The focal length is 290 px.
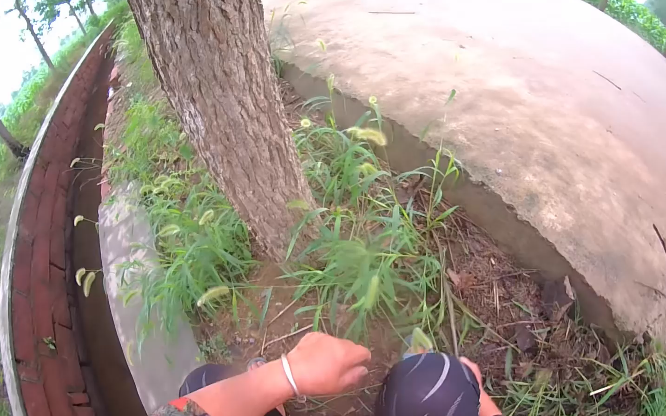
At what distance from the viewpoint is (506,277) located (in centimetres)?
62.0

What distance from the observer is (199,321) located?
2.613 feet

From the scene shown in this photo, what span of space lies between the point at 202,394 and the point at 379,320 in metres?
0.507

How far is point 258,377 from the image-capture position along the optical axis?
0.955 ft

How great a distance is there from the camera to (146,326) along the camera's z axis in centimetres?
59.2

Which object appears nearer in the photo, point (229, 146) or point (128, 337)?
point (229, 146)

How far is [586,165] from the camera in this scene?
65.0cm

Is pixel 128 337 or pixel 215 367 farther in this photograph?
pixel 128 337

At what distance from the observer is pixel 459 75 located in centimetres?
95.5

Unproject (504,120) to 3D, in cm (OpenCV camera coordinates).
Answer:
(54.8, -29.6, 78.1)

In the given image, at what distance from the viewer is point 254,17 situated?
28.2 cm

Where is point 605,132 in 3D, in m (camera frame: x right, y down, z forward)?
(1.105, -0.341, 0.747)

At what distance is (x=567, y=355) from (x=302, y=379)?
62.0 centimetres

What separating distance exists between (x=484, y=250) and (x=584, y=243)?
0.935 feet

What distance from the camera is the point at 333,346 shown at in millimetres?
325

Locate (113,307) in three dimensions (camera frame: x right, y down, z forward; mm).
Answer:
(-879, 366, 832)

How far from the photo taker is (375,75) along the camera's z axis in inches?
38.28

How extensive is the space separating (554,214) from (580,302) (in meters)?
0.242

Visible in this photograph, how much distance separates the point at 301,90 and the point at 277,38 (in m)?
0.301

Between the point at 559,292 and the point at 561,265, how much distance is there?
0.236 feet
